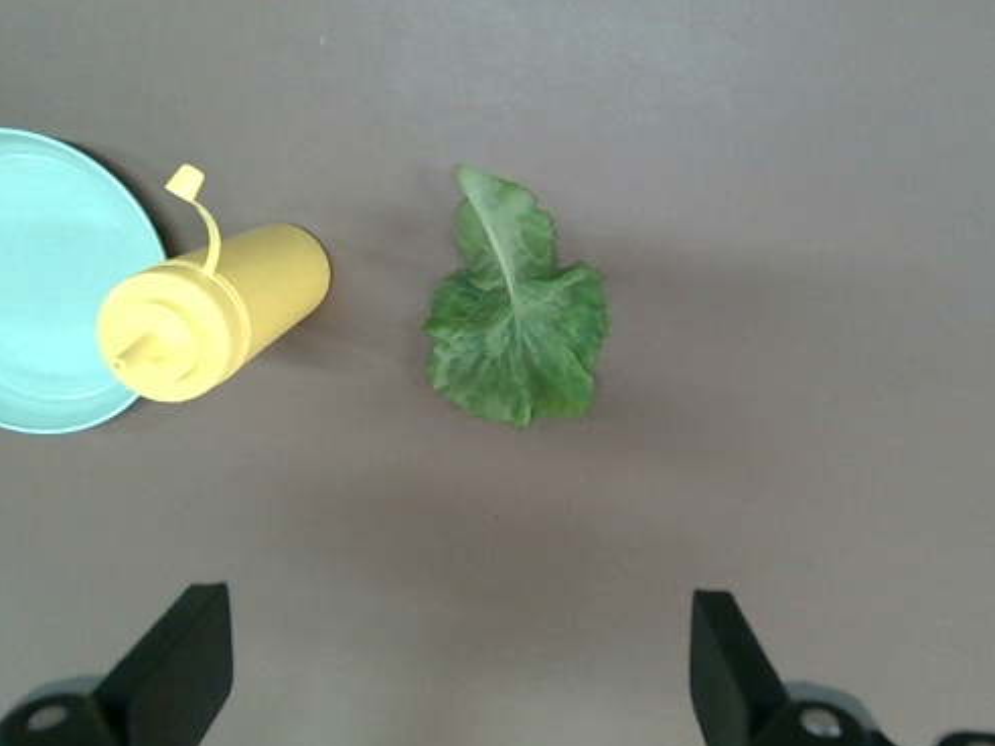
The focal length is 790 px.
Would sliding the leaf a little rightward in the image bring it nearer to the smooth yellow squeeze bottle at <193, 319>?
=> No
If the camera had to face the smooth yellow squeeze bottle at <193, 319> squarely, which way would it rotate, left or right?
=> Left
